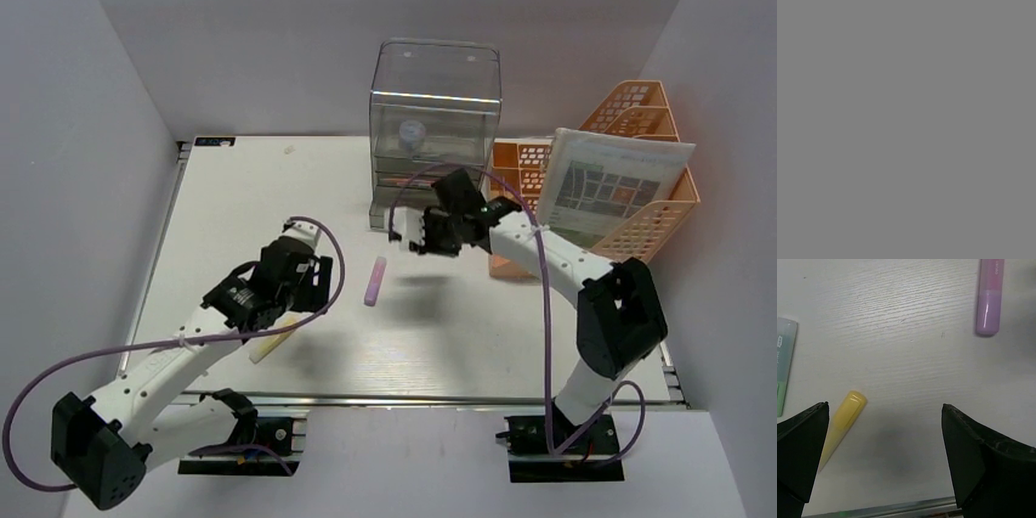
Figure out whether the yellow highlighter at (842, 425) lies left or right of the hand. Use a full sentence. To grasp the yellow highlighter at (842, 425), the jaws have to slide left.
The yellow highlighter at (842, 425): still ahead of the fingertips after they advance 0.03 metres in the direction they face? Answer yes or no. yes
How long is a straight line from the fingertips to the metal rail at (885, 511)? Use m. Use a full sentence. The distance separating the metal rail at (885, 511) from the fingertips is 0.211 metres.
